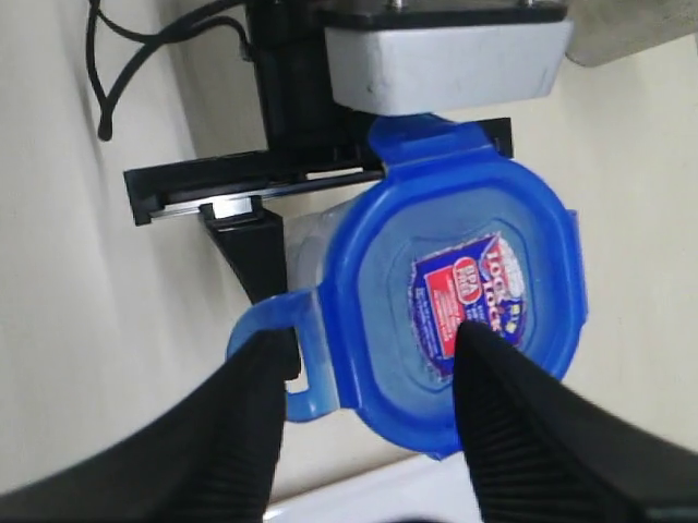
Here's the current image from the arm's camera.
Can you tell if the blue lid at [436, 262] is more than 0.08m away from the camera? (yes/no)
Yes.
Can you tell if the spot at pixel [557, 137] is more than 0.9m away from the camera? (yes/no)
No.
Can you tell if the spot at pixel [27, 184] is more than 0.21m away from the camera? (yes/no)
Yes.
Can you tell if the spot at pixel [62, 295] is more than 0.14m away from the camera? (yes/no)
Yes.
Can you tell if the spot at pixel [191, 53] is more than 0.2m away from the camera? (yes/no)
Yes.
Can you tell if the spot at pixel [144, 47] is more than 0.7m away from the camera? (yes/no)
No.
